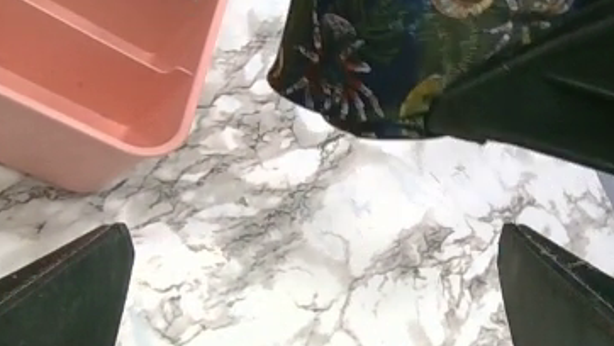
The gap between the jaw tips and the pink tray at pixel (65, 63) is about 26.7 centimetres.
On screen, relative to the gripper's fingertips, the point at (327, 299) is lower.
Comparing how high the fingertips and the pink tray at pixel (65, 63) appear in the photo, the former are lower.
